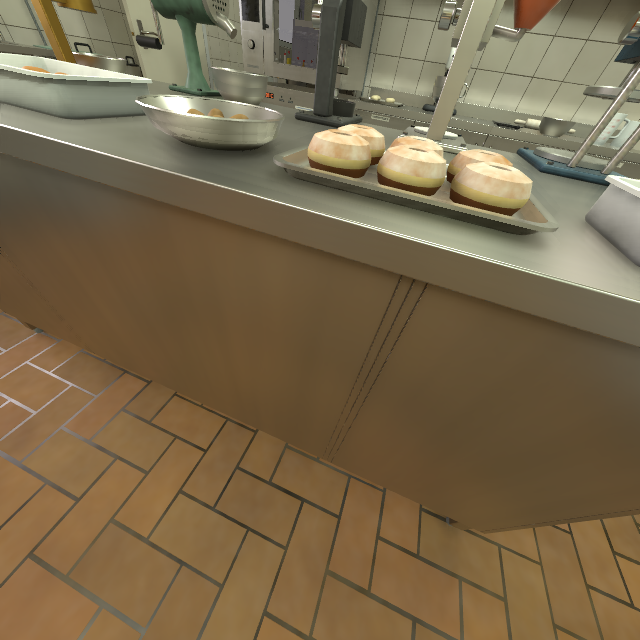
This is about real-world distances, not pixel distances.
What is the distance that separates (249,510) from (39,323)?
39.87 inches

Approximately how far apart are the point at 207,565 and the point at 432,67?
3196 millimetres

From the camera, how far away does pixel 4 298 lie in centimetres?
85.1

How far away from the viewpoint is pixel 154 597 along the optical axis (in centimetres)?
59.9

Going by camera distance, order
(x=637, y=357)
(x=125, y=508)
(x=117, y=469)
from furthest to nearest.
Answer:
1. (x=117, y=469)
2. (x=125, y=508)
3. (x=637, y=357)

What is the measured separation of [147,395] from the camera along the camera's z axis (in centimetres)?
94.3

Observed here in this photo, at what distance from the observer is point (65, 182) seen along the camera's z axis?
35.9 centimetres

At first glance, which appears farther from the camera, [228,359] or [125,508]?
[125,508]

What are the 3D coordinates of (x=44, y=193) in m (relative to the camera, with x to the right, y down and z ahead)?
(-0.447, -0.205, 0.393)

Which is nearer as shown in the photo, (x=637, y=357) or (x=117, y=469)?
(x=637, y=357)

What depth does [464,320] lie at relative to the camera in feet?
0.890

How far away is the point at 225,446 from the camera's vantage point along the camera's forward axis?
2.795ft

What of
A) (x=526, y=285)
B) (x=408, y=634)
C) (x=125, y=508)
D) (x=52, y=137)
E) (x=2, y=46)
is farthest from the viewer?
(x=2, y=46)

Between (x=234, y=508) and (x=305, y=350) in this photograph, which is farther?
(x=234, y=508)

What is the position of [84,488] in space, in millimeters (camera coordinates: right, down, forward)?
(-707, 506, 727)

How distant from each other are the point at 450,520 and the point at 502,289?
864 mm

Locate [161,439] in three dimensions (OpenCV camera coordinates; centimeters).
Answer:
(-55.1, 41.6, 84.3)

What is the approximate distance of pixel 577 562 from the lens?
2.448 feet

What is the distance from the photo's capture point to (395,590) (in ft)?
2.158

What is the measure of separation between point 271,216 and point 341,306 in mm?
138

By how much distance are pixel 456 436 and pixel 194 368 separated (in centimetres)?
61.5

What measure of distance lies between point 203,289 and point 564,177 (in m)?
0.794

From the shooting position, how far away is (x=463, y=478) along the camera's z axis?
19.87 inches
